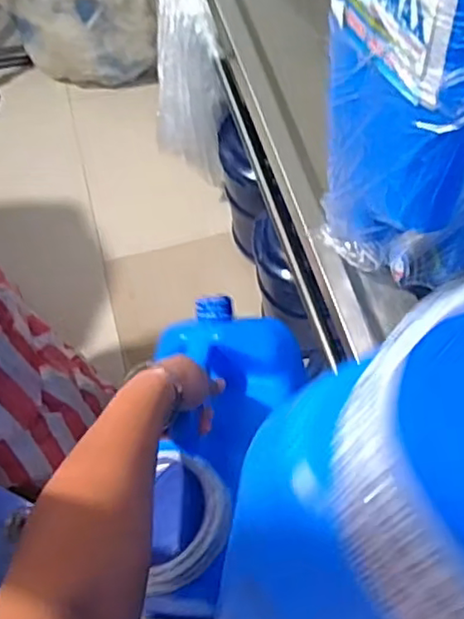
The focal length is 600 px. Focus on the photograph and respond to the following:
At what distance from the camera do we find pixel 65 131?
2084 millimetres

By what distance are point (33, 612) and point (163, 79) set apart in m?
1.377

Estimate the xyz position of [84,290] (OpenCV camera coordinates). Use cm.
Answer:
(-46.8, -3.6, 213.8)

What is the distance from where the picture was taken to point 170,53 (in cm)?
144.2

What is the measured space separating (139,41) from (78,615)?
6.190 ft

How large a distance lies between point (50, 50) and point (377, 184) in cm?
172.6

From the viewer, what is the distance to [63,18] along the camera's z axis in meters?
1.912

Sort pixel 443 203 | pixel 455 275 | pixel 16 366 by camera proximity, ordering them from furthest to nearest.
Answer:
pixel 16 366 → pixel 455 275 → pixel 443 203

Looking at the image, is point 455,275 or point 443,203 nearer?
point 443,203

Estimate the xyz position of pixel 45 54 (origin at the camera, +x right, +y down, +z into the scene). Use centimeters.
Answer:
(-51.3, -70.5, 202.9)

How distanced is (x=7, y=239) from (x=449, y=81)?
5.958ft

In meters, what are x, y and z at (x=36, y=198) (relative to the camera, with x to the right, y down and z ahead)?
(-0.576, -0.307, 2.051)

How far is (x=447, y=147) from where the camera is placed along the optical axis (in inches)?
17.19

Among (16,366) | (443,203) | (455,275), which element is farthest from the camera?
(16,366)

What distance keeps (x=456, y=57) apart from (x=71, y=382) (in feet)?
2.967

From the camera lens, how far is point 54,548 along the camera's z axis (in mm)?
310

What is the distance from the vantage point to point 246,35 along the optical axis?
0.848 meters

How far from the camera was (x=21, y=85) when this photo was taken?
214.1 cm

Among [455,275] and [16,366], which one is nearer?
[455,275]

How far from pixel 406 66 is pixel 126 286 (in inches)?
51.68

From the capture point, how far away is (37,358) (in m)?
1.047

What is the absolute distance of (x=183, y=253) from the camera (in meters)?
1.664
